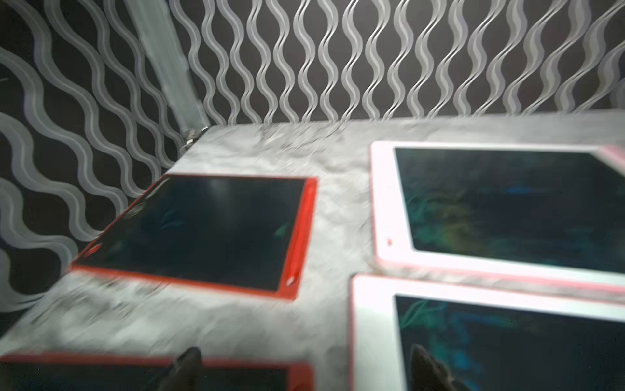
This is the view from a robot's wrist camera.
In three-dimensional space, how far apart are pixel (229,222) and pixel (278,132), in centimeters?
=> About 20.9 cm apart.
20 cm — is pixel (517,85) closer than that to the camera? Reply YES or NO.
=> NO.
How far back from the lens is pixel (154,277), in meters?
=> I'd estimate 0.199 m.
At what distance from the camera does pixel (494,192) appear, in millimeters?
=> 221 mm.
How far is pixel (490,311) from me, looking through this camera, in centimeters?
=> About 14.8 cm.
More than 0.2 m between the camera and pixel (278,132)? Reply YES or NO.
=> YES.
